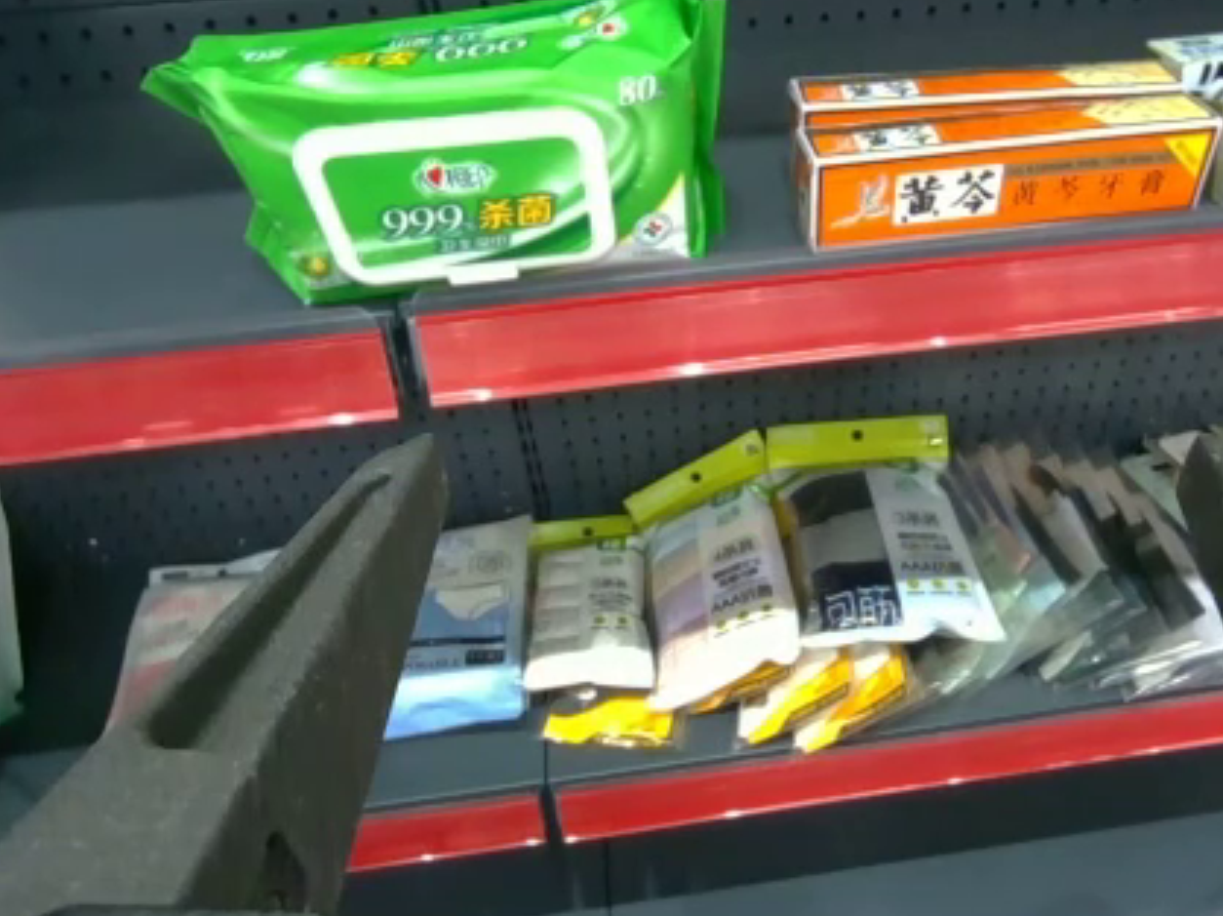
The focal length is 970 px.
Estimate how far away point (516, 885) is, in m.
0.995
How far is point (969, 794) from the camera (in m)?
1.020
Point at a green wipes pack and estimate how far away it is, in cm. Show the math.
Position in the image: (466, 147)
Opposite edges: (241, 171), (714, 111)
Apparent size = √((714 - 241)² + (171 - 111)²) = 477 px
Real size ≈ 18.5 cm
Distance = focal length · real size / apparent size = 970 · 18.5 / 477 = 37.6 cm
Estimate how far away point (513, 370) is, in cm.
42.6
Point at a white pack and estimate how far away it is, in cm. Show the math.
Position in the image: (592, 648)
Opposite edges: (535, 615), (643, 612)
Apparent size = √((643 - 535)² + (615 - 612)²) = 108 px
Real size ≈ 8.5 cm
Distance = focal length · real size / apparent size = 970 · 8.5 / 108 = 76.3 cm
